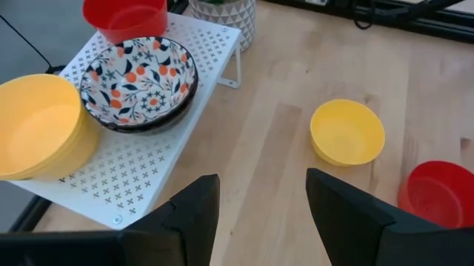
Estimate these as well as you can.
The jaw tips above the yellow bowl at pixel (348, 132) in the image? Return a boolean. False.
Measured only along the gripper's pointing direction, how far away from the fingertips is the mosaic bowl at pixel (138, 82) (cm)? 20.6 cm.
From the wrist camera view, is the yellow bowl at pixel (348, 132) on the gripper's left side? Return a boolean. False
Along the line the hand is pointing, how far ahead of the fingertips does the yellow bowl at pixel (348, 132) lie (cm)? 31.8 cm.
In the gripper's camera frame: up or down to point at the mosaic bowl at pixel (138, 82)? Up.
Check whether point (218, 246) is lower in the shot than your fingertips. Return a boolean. True.
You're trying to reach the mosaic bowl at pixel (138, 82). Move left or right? Left.
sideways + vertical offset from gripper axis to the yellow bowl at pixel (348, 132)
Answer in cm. 18.9 cm to the right / 8.9 cm down.
